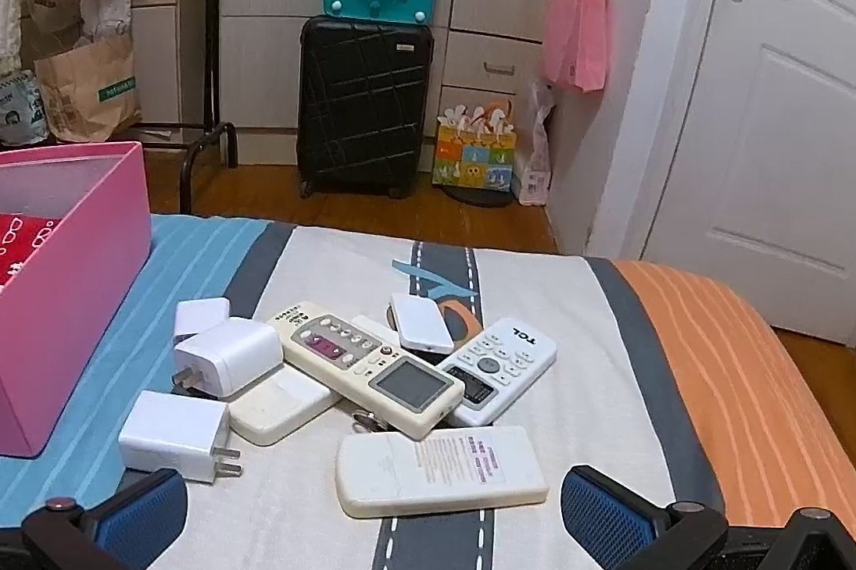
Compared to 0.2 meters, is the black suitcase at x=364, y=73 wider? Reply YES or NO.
YES
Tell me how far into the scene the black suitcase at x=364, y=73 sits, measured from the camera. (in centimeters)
The depth of the black suitcase at x=364, y=73 is 146.4 centimeters.
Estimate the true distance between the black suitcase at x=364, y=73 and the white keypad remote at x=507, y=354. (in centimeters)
The segment joining the black suitcase at x=364, y=73 and the white keypad remote at x=507, y=354 has a length of 132.8 centimeters.
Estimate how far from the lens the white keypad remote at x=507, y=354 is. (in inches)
Measured from the camera, the white keypad remote at x=507, y=354 is 14.5 inches away.
